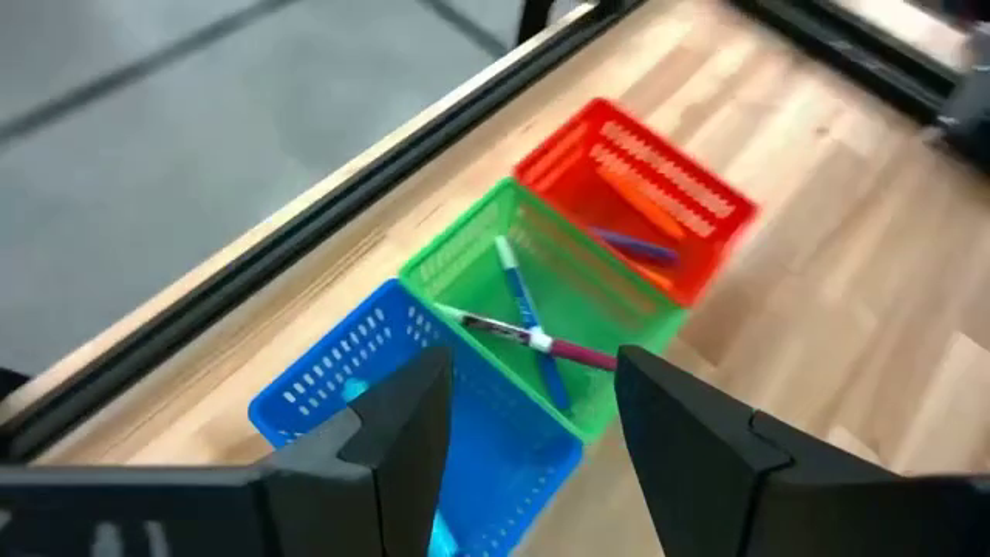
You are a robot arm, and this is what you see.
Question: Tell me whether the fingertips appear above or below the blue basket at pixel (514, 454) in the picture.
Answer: Above

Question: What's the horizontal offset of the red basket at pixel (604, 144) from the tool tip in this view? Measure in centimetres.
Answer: 7.6 centimetres to the right

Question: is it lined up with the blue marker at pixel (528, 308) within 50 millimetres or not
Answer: No

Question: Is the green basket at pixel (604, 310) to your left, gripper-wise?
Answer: No

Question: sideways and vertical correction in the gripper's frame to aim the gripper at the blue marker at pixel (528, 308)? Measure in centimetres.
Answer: 1.0 centimetres to the right, then 8.4 centimetres down

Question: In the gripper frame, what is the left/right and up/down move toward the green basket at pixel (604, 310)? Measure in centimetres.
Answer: 6.7 centimetres to the right, then 9.0 centimetres down

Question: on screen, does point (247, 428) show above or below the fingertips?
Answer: Below

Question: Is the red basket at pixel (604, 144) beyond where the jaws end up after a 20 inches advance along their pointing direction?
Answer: No

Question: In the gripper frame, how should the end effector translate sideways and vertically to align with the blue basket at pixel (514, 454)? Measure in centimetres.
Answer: 0.1 centimetres to the left, then 15.9 centimetres down

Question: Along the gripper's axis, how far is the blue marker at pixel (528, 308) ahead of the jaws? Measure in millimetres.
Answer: 233 millimetres

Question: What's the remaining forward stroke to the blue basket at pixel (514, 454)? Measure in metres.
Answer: 0.169 metres

